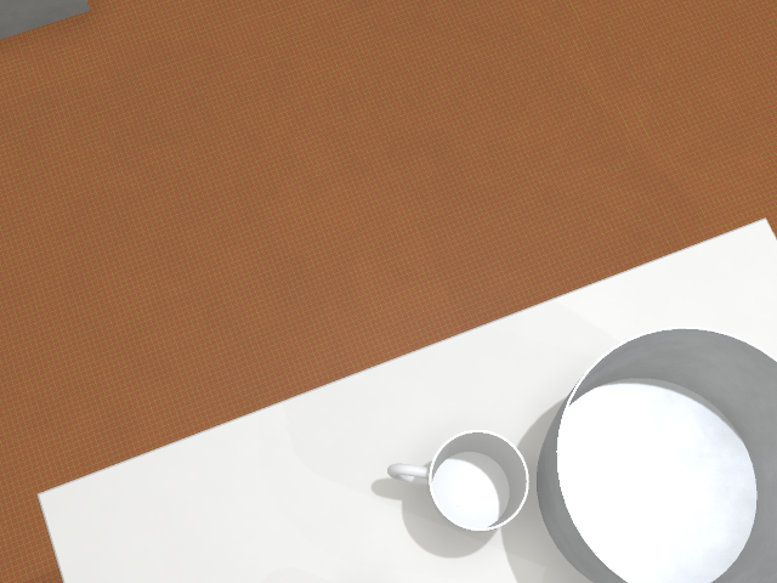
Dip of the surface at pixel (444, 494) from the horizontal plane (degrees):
0 degrees
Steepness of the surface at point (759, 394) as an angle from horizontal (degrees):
88 degrees
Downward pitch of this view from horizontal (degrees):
73 degrees
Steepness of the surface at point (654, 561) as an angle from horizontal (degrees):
0 degrees
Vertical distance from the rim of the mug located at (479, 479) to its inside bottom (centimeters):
8 cm
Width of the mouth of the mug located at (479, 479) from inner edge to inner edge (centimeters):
8 cm
